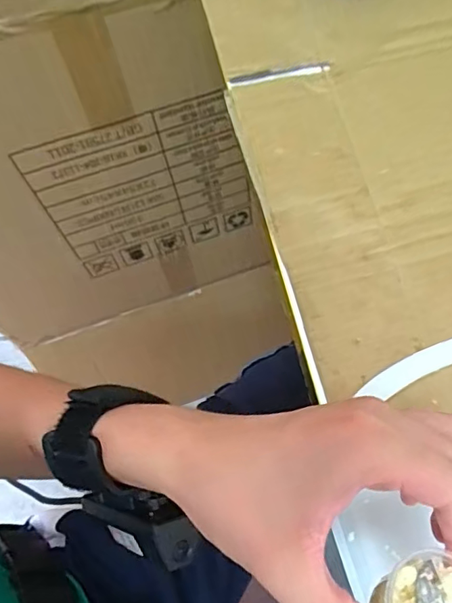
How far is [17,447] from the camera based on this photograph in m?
0.264

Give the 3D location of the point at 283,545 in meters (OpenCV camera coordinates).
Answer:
(0.021, 0.088, 0.174)

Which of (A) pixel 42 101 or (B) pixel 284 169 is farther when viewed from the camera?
(A) pixel 42 101

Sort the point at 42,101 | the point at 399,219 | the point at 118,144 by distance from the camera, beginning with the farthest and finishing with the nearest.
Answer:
the point at 118,144, the point at 42,101, the point at 399,219

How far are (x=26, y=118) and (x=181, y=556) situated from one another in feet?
1.499

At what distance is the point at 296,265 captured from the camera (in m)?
0.360

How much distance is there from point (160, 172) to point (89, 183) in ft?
0.262

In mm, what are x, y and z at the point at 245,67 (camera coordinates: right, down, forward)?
(21, -154, 440)

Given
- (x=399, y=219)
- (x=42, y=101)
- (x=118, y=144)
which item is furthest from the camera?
(x=118, y=144)

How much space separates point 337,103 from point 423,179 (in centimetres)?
8.2

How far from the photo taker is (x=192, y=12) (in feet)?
1.800

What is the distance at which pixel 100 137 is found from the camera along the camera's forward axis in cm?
62.0

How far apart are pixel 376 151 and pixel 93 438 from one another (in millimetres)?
274

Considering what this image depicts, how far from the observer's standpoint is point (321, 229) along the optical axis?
370 mm

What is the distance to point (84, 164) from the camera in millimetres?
641

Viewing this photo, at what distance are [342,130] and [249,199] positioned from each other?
372mm

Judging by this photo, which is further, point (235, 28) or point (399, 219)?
point (235, 28)

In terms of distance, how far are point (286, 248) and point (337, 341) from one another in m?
0.072

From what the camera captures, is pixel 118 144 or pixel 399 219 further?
pixel 118 144

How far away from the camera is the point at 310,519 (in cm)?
17.5

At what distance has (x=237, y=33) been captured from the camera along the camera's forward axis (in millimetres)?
452

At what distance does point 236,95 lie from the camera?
1.401 ft

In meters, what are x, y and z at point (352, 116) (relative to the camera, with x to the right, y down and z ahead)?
(0.093, -0.117, 0.405)
